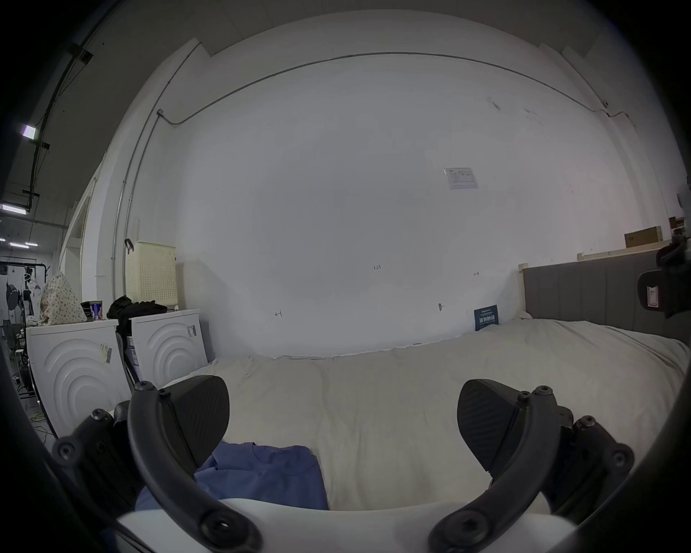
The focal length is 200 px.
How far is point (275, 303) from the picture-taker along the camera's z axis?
4.032ft

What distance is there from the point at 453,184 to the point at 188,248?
2029 mm

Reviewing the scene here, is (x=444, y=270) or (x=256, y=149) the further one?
(x=256, y=149)

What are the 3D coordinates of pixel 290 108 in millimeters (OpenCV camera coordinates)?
(-454, -1402, 1278)

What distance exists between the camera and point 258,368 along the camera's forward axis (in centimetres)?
91.8

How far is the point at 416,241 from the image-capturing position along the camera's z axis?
114.5 centimetres

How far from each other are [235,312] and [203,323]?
34.6cm

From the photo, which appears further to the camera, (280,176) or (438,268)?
(280,176)

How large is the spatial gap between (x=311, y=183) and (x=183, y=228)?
1184 mm

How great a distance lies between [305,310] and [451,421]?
0.981 meters

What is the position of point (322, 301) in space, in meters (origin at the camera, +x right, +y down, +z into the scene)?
(-0.139, 0.140, 1.194)

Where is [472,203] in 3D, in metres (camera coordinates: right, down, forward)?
(0.818, -0.476, 1.108)

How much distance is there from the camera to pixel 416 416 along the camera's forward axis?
1.396ft

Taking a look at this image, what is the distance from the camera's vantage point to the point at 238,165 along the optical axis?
1305 mm

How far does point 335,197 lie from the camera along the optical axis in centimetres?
120.6

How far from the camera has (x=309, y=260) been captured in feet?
3.976

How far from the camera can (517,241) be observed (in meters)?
1.058

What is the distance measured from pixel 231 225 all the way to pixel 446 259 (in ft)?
4.731

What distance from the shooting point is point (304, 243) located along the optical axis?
3.999 ft

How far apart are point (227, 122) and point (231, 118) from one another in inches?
2.12

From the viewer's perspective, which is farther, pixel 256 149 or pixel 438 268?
pixel 256 149
